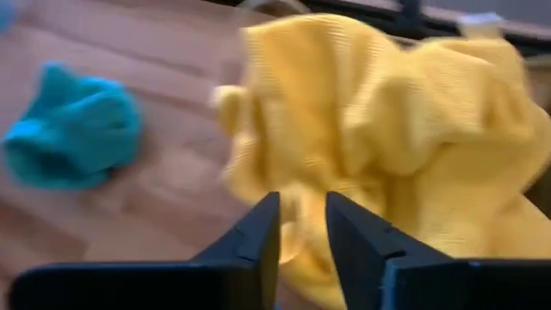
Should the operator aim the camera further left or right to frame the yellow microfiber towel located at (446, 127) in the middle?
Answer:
right
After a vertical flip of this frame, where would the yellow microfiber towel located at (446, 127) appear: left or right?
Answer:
right
